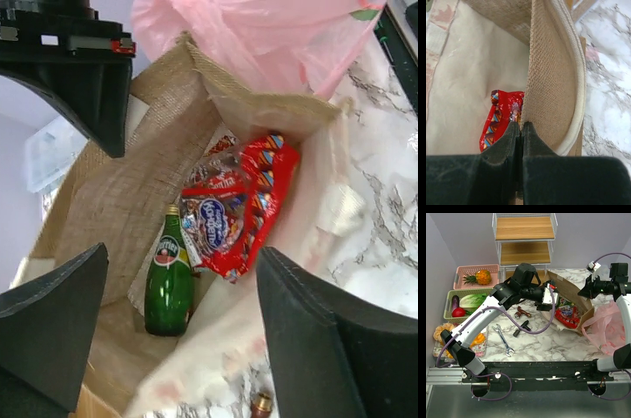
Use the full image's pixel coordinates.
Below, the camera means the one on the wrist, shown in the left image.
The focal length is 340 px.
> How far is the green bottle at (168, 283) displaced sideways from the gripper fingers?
For the green bottle at (168, 283): 36 mm left.
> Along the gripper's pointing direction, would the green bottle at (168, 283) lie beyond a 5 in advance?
yes
